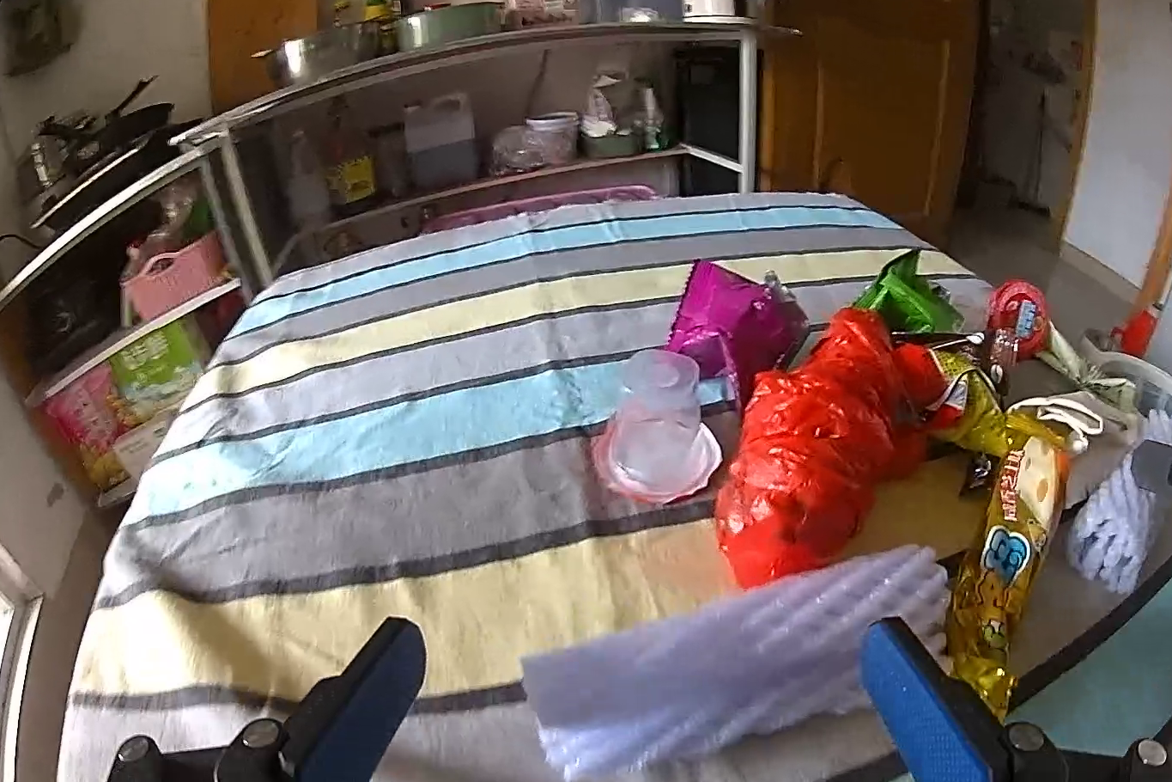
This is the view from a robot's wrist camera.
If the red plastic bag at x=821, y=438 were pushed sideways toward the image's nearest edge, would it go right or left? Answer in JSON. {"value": "right"}
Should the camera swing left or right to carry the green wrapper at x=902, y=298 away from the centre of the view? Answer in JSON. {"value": "left"}
